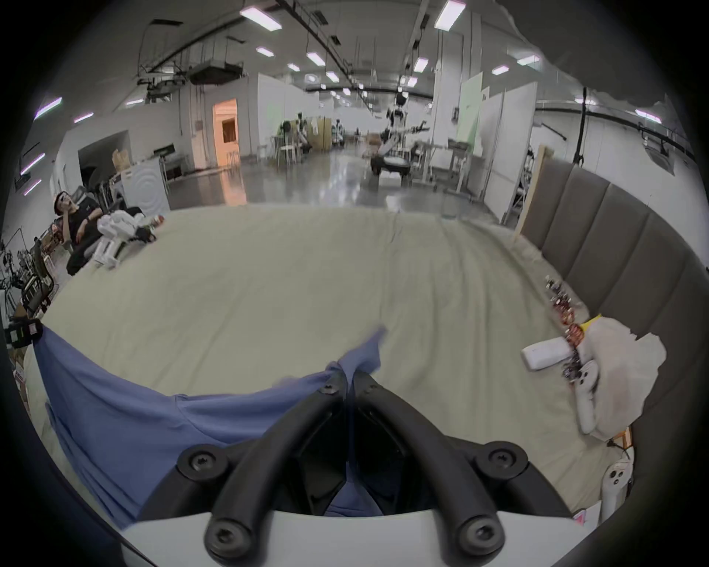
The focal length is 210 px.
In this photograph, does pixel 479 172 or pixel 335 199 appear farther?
pixel 479 172

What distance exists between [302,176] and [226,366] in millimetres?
3852

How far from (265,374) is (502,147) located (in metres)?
3.122

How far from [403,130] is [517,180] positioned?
2.091 m

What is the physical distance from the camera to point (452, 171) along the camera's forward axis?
11.695ft

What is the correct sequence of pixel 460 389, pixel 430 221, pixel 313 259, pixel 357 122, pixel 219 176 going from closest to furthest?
pixel 460 389 → pixel 313 259 → pixel 430 221 → pixel 219 176 → pixel 357 122

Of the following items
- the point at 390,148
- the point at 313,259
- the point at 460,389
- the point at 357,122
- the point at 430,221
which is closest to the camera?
the point at 460,389

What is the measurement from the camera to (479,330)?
309 mm

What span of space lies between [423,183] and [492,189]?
3.761 feet

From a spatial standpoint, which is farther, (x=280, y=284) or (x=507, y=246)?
(x=507, y=246)

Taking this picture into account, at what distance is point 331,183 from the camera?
299.0 centimetres

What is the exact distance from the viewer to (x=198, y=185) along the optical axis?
3591 millimetres

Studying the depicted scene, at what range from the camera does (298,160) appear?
4.527 metres

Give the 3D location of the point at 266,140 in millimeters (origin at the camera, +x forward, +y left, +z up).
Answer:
(5012, 2678, 4345)

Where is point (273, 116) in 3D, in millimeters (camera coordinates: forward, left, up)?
(4727, 2482, 5104)

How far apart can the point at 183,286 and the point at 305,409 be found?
45.7 cm

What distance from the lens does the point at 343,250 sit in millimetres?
481

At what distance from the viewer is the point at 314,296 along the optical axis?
0.362 m

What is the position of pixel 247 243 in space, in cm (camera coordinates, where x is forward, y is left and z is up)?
(49.5, 28.0, 10.6)

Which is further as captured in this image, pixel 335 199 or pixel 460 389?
pixel 335 199

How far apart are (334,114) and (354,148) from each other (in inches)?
49.73

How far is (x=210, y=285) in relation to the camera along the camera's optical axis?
36.6 centimetres

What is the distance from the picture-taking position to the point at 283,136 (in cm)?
455.8
